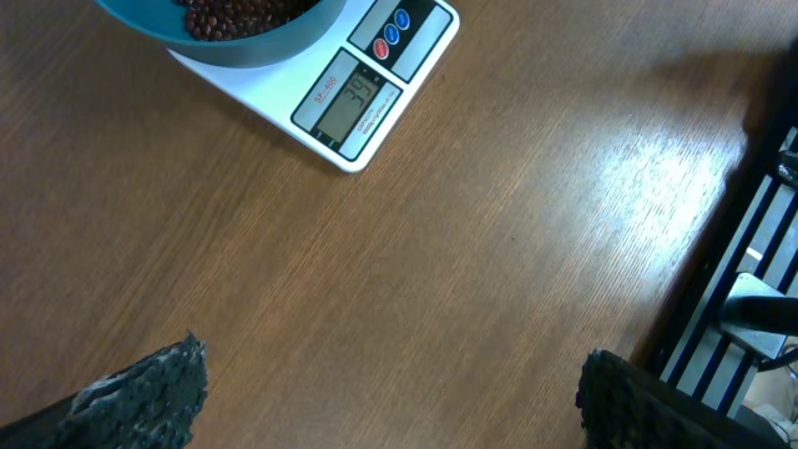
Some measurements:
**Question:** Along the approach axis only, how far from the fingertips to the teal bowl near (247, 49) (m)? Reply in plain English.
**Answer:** The along-axis distance from the fingertips to the teal bowl near (247, 49) works out to 0.174 m.

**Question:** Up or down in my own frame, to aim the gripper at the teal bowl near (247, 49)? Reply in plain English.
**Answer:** In gripper coordinates, pointing straight at the teal bowl near (247, 49) requires the gripper to move up.

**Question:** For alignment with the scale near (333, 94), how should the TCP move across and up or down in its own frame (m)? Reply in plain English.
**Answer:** To center the scale near (333, 94) on the tool axis, the gripper moves 0.048 m to the left and 0.028 m up.

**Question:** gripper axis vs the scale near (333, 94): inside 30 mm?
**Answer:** No.

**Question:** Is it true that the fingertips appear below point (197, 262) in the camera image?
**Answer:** Yes.

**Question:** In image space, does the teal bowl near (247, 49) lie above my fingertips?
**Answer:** Yes.

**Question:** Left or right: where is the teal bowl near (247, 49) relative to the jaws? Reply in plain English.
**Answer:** Aligning the TCP with the teal bowl near (247, 49) requires a shift to the left.

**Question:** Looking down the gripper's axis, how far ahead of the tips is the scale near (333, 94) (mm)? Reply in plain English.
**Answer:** The axial distance from the jaws to the scale near (333, 94) is 236 mm.

